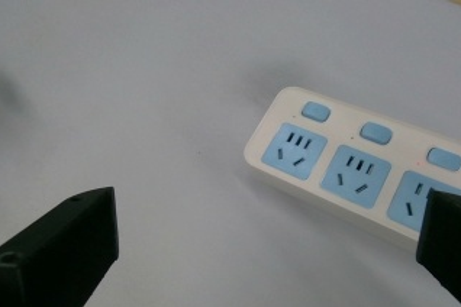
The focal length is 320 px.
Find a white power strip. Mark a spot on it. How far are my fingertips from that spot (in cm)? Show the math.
Where the fingertips would meet: at (259, 192), depth ≈ 11.2 cm
White power strip: at (351, 160), depth ≈ 20.0 cm
Forward = object depth − fingertip depth = 20.0 − 11.2 = 8.8 cm
Right of the fingertips ≈ 6.5 cm
Down from the fingertips ≈ -1.5 cm
Total distance = √(forward² + right² + down²) = √(8.8² + 6.5² + (-1.5)²) = 11.0 cm
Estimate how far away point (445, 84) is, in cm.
23.6
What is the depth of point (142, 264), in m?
0.231
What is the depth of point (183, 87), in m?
0.290
